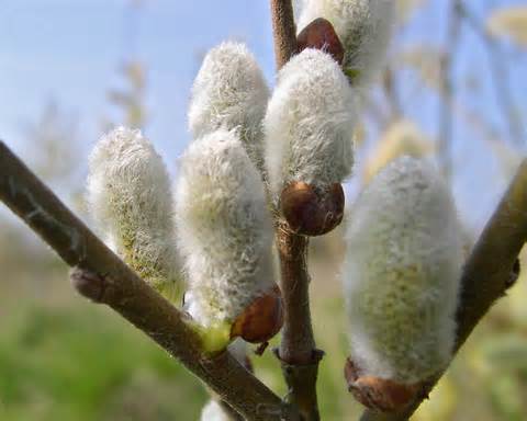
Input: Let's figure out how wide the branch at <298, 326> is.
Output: 0.003 meters
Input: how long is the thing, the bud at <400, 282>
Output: 0.019 meters
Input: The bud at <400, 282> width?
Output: 0.009 meters
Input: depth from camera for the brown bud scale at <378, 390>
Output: 0.092 meters
